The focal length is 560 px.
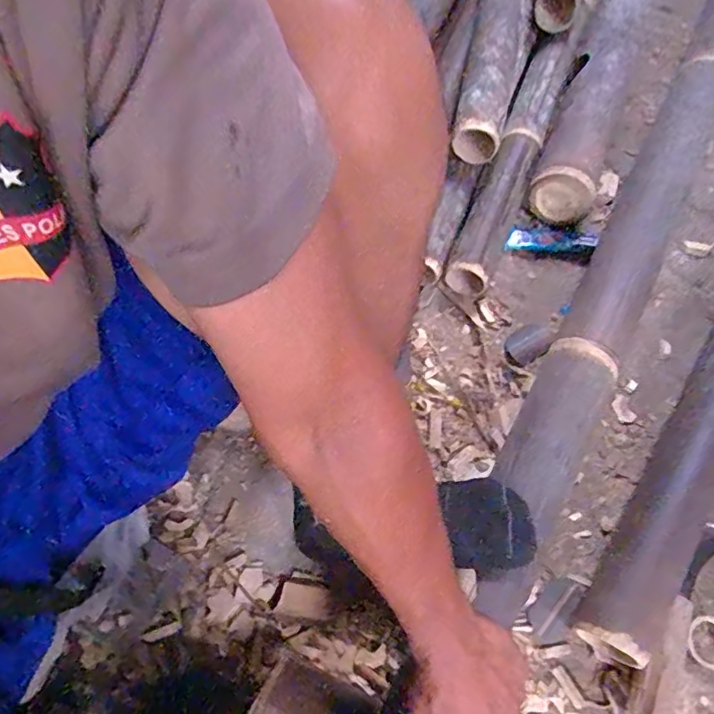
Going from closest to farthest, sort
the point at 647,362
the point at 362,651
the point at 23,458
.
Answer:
1. the point at 23,458
2. the point at 362,651
3. the point at 647,362

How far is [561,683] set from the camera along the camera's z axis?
1.740 feet

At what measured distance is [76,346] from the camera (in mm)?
284

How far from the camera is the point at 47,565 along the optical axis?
407mm

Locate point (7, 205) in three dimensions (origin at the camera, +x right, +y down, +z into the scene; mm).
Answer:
(-115, -49, 192)

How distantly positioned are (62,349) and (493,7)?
2.604ft

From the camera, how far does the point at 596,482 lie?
636mm

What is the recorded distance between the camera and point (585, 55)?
821 mm

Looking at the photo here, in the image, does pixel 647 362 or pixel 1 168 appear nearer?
pixel 1 168

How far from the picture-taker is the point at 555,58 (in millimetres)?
838

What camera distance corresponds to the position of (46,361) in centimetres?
27.5

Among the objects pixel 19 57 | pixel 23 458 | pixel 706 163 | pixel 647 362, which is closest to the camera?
pixel 19 57

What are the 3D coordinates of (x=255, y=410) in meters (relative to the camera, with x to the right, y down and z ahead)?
(-0.054, 0.030, 0.299)

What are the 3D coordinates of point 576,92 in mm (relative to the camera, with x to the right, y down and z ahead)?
(320, -378, 839)

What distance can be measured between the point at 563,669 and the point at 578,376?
0.993 feet

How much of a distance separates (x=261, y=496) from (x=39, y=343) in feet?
1.301

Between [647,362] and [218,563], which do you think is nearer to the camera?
[218,563]

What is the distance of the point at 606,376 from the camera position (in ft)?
1.923

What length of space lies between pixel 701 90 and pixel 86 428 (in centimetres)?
92.4

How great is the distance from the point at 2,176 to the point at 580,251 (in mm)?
720

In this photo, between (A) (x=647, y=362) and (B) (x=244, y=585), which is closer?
(B) (x=244, y=585)

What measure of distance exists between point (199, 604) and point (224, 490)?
0.122 m

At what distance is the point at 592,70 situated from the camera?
81.9cm
